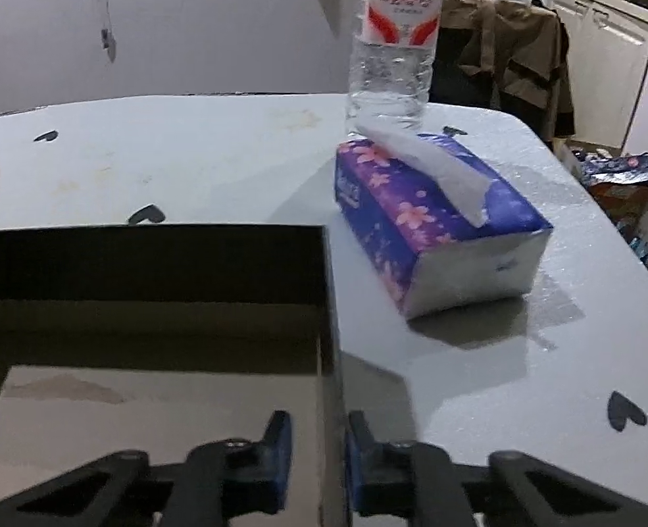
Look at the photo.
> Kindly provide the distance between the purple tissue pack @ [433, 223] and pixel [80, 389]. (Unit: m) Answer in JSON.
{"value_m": 0.19}
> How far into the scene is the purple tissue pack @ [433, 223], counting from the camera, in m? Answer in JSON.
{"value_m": 0.24}
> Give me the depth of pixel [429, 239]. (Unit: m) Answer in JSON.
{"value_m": 0.23}
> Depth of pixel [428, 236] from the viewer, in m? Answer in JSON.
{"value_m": 0.23}
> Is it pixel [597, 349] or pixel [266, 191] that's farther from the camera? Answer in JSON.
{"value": "pixel [266, 191]"}
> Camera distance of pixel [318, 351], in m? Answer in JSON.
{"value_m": 0.23}
